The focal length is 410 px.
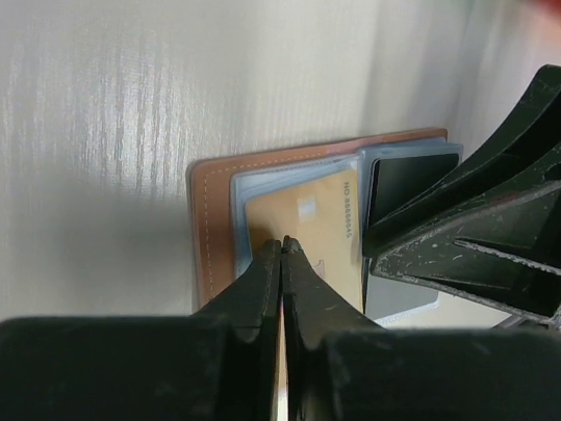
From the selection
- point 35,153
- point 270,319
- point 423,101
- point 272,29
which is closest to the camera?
point 270,319

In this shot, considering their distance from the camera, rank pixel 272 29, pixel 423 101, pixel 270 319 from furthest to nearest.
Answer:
1. pixel 423 101
2. pixel 272 29
3. pixel 270 319

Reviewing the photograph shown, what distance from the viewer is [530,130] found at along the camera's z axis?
17.6 cm

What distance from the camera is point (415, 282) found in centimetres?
17.6

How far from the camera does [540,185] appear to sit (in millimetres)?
155

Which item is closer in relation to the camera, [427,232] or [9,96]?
[9,96]

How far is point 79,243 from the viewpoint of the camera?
4.44 inches

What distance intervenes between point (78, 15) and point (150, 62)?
0.021m

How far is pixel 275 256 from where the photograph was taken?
4.86 inches

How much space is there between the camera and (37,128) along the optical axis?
0.323ft

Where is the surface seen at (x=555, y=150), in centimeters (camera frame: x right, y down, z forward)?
(10.8, -2.4, 15.9)

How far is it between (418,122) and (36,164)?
176 millimetres

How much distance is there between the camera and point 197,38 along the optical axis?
0.119 metres

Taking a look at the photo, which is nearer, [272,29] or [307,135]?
[272,29]

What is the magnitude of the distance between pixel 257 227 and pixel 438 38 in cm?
14.0

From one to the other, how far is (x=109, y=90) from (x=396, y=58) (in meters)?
0.131

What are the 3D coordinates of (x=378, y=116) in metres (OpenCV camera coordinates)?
(0.045, -0.043, 0.187)

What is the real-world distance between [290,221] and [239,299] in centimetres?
7.2

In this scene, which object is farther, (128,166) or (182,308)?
(182,308)

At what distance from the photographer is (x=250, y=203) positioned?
0.478ft

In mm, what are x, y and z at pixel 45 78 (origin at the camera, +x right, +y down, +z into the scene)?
(-57, -32, 97)

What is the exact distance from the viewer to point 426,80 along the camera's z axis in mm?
205

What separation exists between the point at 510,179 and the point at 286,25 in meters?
0.108
